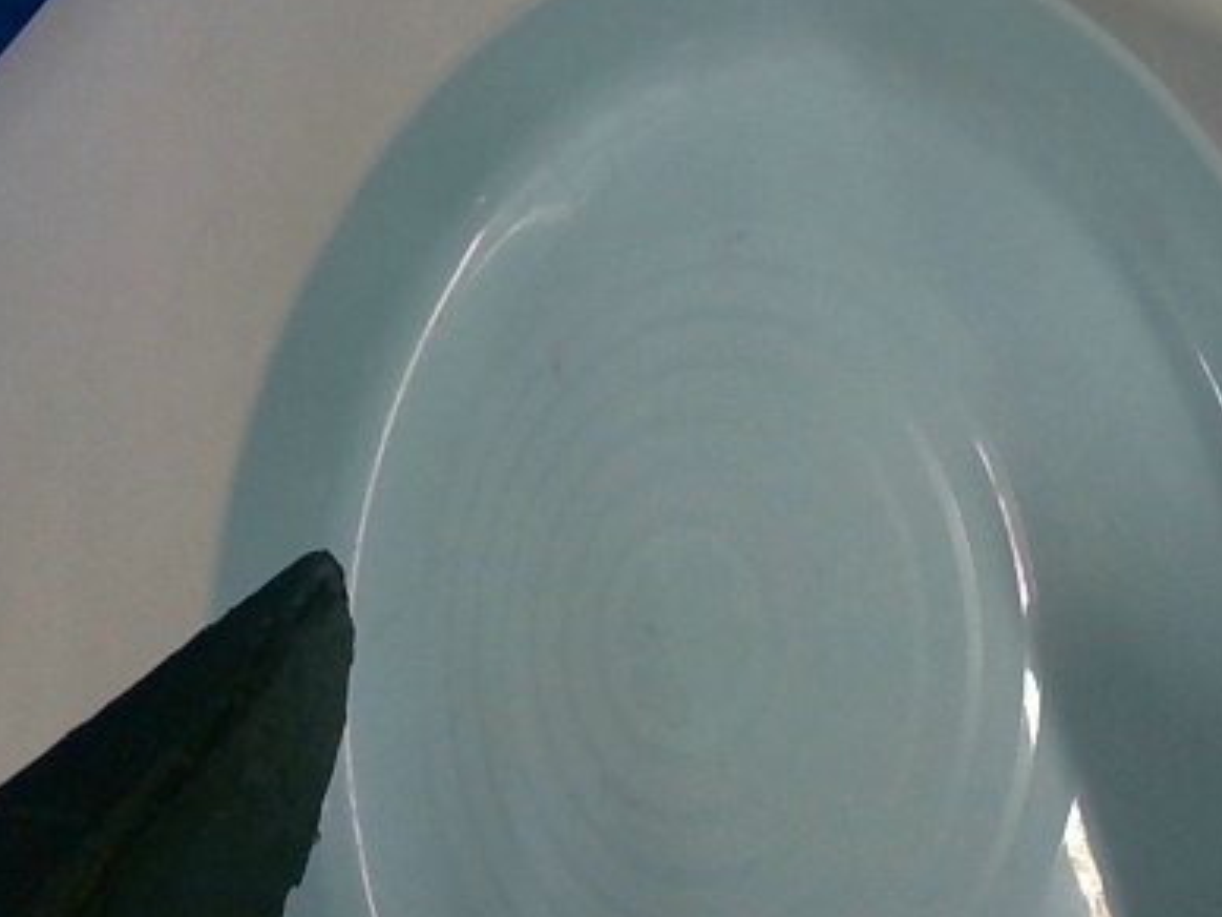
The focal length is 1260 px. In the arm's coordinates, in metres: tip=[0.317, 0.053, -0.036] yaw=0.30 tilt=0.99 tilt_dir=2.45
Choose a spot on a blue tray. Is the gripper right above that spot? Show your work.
Blue tray: pixel (801, 540)
Going straight down, the gripper lands at: (1087, 615)
Gap right in the picture ≈ -0.037 m
Gap up in the picture ≈ 0.009 m
Picture right, in the arm's axes = (cos(yaw), sin(yaw)) = (cos(0.30), sin(0.30)) = (0.955, 0.296)
Picture up, in the arm's axes = (-sin(yaw), cos(yaw)) = (-0.296, 0.955)
Move = gap right × picture right + gap up × picture up = -0.037 × (0.955, 0.296) + 0.009 × (-0.296, 0.955) = (-0.038, -0.002) m
Goal = tip + move = (0.317, 0.053) + (-0.038, -0.002) = (0.279, 0.051) m
Length of the move = √((-0.038)² + (-0.002)²) = 0.038 m
Lined up (within 0.02 m)? 0.038 ≥ 0.02, so no
